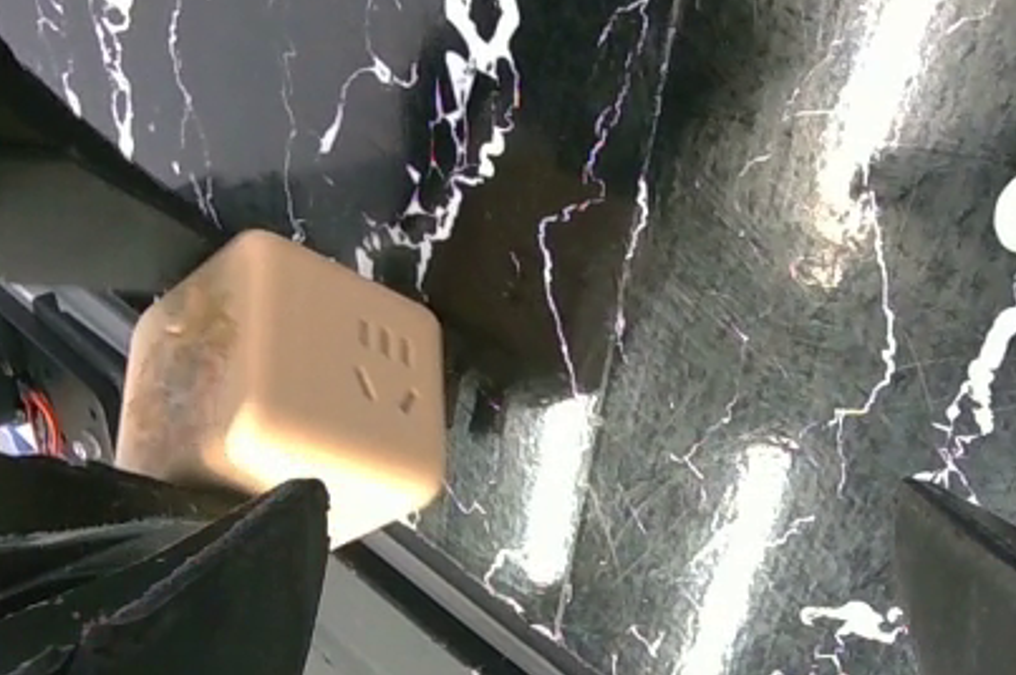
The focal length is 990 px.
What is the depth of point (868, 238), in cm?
17.6
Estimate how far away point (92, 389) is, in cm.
43.6
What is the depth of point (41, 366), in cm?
46.1
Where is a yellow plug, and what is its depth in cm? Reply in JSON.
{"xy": [281, 368], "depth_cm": 21.2}
